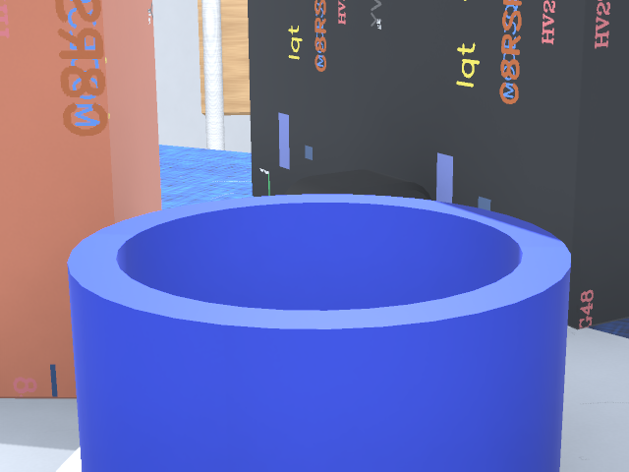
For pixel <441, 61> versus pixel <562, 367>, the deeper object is pixel <441, 61>.
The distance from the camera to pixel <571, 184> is 29.4 centimetres.
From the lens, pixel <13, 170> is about 24.2 centimetres away.
